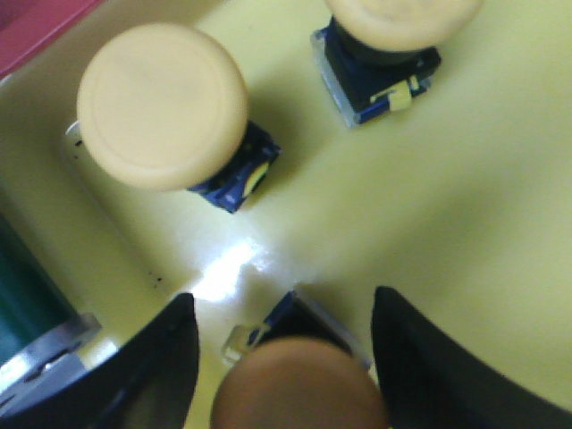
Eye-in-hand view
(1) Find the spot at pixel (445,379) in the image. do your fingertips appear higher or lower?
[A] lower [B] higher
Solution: [B]
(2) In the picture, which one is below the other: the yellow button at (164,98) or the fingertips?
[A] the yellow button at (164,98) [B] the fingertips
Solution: [B]
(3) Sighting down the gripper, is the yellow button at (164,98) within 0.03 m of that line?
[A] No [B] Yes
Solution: [A]
